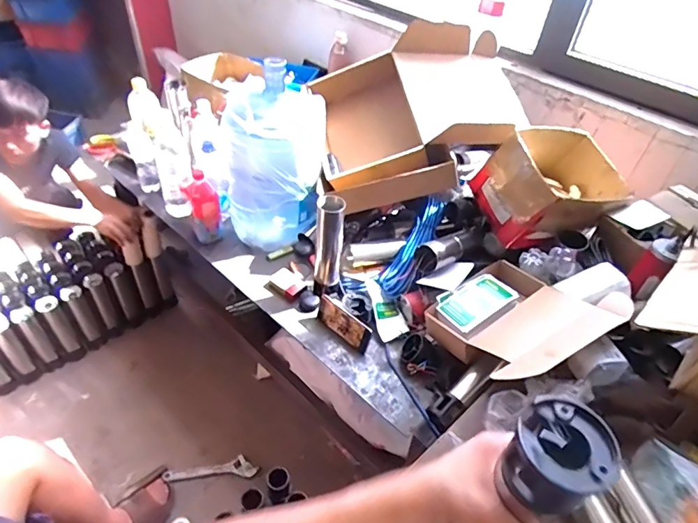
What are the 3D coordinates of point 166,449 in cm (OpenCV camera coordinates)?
(-58.2, 60.0, 150.6)

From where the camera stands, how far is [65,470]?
3.689 feet

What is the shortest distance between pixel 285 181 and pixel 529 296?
67.6 centimetres

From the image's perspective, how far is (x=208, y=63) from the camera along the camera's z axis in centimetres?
199.5

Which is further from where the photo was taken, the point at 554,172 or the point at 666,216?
the point at 554,172

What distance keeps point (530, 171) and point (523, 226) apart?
0.437 ft

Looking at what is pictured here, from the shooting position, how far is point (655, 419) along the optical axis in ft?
2.596

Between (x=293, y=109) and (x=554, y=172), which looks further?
(x=554, y=172)

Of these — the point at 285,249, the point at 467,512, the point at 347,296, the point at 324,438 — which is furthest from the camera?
the point at 324,438

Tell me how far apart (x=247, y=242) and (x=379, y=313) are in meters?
0.457

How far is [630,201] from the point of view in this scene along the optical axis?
125.5 cm

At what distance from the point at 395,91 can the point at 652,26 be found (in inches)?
31.30

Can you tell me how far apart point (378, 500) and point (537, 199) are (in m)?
0.897

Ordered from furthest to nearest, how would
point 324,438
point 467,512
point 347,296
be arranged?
point 324,438 > point 347,296 > point 467,512

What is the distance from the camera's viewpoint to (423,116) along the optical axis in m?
1.335

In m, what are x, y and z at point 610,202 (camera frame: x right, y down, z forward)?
(0.689, -0.155, 1.246)

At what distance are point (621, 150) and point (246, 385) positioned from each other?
4.861ft

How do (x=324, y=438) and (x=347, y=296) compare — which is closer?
(x=347, y=296)

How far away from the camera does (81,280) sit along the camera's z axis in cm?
162.3

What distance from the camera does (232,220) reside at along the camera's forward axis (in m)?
1.430

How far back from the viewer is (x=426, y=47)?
4.809ft

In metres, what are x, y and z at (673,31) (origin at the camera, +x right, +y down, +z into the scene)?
(0.966, -0.686, 1.405)

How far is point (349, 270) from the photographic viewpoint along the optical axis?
4.215ft
